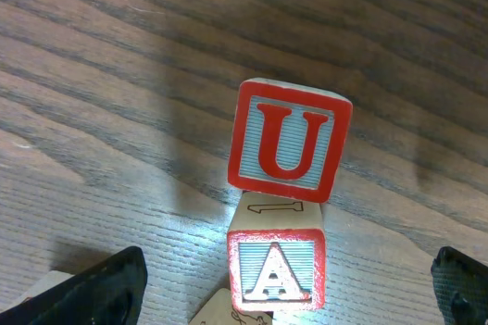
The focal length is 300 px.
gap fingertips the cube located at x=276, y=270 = 0.4 cm
